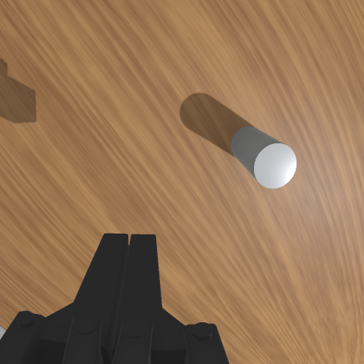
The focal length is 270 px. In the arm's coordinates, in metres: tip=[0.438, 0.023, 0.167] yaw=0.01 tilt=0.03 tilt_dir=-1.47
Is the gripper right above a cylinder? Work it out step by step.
Cylinder: pixel (264, 157)
Spot straight below the gripper: (144, 166)
Error right in the image ≈ 0.073 m
Error up in the image ≈ 0.025 m
Image right, in the arm's axes = (cos(yaw), sin(yaw)) = (cos(0.01), sin(0.01)) = (1.000, 0.010)
Image up, in the arm's axes = (-sin(yaw), cos(yaw)) = (-0.010, 1.000)
Move = error right × image right + error up × image up = 0.073 × (1.000, 0.010) + 0.025 × (-0.010, 1.000) = (0.073, 0.026) m
Target = tip + move = (0.438, 0.023) + (0.073, 0.026) = (0.511, 0.049) m
Distance to move = √(0.073² + 0.026²) = 0.077 m
Lined up (within 0.02 m)? 0.077 ≥ 0.02, so no
